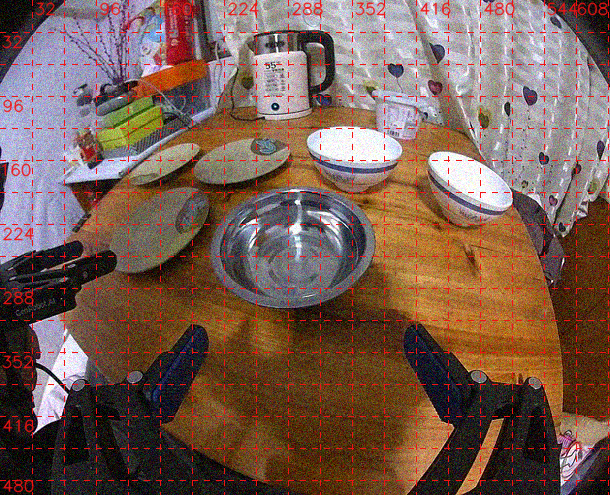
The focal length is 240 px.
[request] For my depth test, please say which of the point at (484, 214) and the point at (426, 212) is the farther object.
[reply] the point at (426, 212)
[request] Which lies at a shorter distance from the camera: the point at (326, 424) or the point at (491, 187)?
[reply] the point at (326, 424)
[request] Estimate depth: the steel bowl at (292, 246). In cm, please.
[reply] about 22.0 centimeters
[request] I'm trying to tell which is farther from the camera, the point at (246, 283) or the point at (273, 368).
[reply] the point at (246, 283)
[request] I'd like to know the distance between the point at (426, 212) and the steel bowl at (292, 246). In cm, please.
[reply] about 16.8 centimeters
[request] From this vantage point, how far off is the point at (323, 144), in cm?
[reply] about 26.5 centimeters
